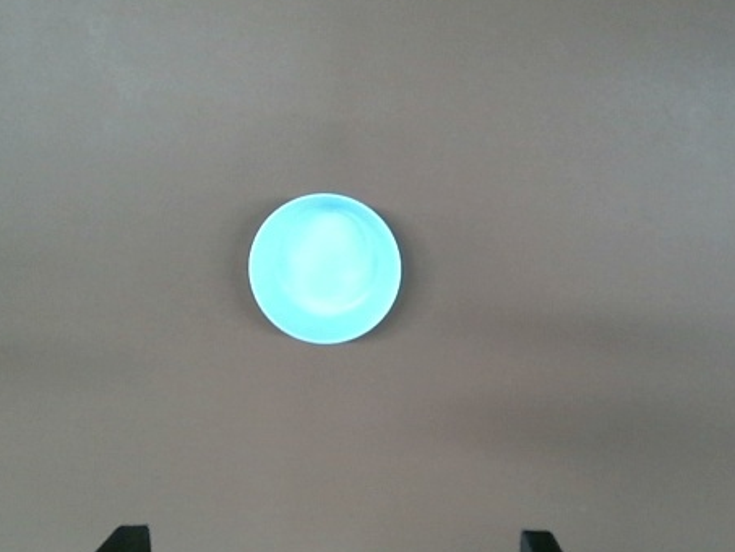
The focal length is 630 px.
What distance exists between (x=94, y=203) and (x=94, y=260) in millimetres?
48

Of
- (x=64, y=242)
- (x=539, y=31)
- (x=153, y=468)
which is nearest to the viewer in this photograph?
(x=539, y=31)

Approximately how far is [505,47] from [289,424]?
36.8 cm

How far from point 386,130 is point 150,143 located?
0.194 metres

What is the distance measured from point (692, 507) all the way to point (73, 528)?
1.929ft

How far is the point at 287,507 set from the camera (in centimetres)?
57.9

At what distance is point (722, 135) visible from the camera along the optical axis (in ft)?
1.692

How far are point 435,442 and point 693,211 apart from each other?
300 mm

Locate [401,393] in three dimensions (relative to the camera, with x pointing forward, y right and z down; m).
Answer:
(0.559, 0.031, 0.106)

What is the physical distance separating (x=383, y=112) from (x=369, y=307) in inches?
6.26

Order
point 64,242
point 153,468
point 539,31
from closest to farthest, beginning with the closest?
point 539,31 → point 64,242 → point 153,468

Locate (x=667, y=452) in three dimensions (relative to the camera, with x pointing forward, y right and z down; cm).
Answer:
(56.3, 27.8, 16.3)

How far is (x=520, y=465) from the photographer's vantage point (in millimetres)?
568

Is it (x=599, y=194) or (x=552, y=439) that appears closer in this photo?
(x=599, y=194)

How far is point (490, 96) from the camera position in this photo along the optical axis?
0.514 m

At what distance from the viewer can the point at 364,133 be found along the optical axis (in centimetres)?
52.1

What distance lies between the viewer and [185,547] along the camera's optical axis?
23.15 inches

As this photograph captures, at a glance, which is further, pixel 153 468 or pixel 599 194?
pixel 153 468

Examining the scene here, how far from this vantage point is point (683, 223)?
52.8 centimetres

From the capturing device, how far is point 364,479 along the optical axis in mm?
573

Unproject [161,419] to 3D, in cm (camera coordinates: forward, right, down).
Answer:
(56.6, -18.7, 13.1)

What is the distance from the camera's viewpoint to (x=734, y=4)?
0.499m

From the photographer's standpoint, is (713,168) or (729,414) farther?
(729,414)
